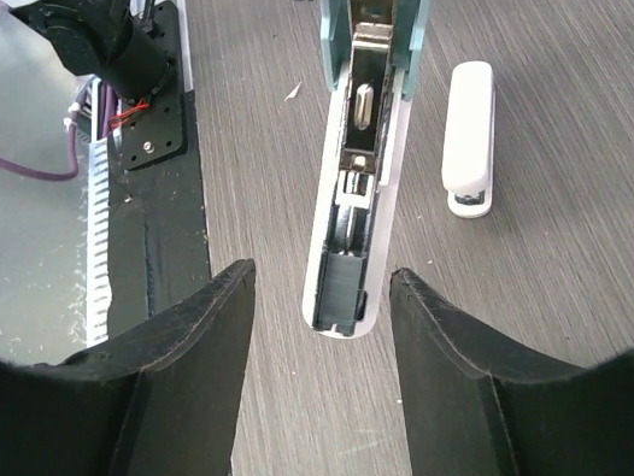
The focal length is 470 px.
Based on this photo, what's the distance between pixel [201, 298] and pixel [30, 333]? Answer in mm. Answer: About 410 millimetres
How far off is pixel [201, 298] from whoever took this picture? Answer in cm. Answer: About 11.2 centimetres
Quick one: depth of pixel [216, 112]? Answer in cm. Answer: About 44.4 centimetres
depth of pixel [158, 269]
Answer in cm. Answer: About 41.0 centimetres
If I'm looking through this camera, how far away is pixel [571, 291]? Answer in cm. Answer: About 29.0 centimetres
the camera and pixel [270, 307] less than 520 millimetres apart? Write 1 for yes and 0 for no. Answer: 1
